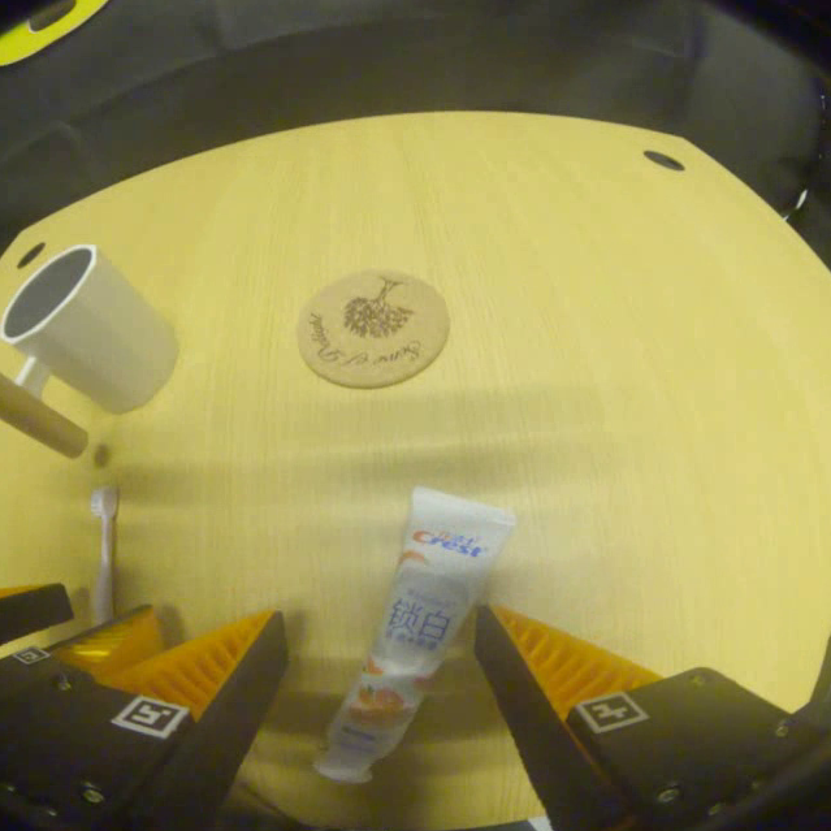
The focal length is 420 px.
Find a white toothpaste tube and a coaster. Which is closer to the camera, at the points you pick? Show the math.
White toothpaste tube: at (461, 529), depth ≈ 18.3 cm
Coaster: at (373, 328), depth ≈ 24.2 cm
Comparison: 18.3 < 24.2
Answer: white toothpaste tube
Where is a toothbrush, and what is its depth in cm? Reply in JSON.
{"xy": [102, 503], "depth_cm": 21.4}
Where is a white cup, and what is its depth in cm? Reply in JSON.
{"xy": [90, 334], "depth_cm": 17.1}
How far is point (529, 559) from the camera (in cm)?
18.1
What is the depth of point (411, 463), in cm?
20.9
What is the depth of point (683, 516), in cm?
17.6
